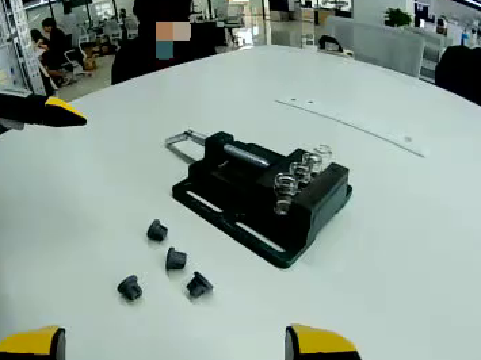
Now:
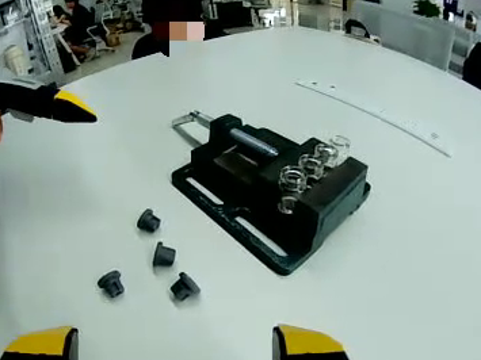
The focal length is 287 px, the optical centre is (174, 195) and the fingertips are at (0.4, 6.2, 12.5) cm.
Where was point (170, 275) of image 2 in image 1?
[182, 276]
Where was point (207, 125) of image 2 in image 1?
[202, 142]
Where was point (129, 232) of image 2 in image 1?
[139, 242]
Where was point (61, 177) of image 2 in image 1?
[59, 199]
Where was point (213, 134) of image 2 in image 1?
[208, 150]
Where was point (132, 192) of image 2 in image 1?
[136, 206]
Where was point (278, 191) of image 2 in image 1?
[273, 195]
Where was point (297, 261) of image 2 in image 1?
[294, 256]
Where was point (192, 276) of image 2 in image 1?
[204, 275]
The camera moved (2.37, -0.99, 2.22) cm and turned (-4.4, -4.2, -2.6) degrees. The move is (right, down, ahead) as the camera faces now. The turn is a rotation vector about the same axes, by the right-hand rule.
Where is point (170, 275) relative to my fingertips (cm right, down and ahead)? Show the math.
Same point in image 1: (182, 276)
Lens distortion: small
With the camera's turn undone = (182, 276) rotated by (4.4, 4.2, 2.6) degrees = (200, 254)
Disparity in x = 200 - 170 = 30 px
Pixels from centre = 200 - 174 = 26 px
Depth = (focal length * move right - pixels from centre * move ahead) / disparity = (287 * 2.37 - 26 * 2.22) / 30 = (680.19 - 57.72) / 30 = 622.47 / 30 = 20.7 cm
Right of the camera ~ -0.3 cm
Down from the camera ~ 6.0 cm
From the fingertips = (right, down, depth) - fingertips = (-0.3, 6.0, 20.7) - (0.4, 6.2, 12.5) = (-0.7, -0.2, 8.2) cm
Between the fingers? no
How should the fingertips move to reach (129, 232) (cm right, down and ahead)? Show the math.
Same point in image 1: (139, 242)
Lens distortion: small
With the camera's turn undone = (139, 242) rotated by (4.4, 4.2, 2.6) degrees = (159, 218)
Disparity in x = 159 - 129 = 30 px
Pixels from centre = 159 - 174 = -15 px
Depth = (focal length * move right - pixels from centre * move ahead) / disparity = (287 * 2.37 - (-15) * 2.22) / 30 = (680.19 - (-33.3)) / 30 = 713.49 / 30 = 23.8 cm
Right of the camera = (x - centre x) * depth / focal length = (129 - 174) * 23.8 / 287 = -3.7 cm
Down from the camera = (y - centre y) * depth / focal length = (232 - 195) * 23.8 / 287 = 3.1 cm
From the fingertips = (right, down, depth) - fingertips = (-3.7, 3.1, 23.8) - (0.4, 6.2, 12.5) = (-4.1, -3.1, 11.3) cm
Between the fingers? no
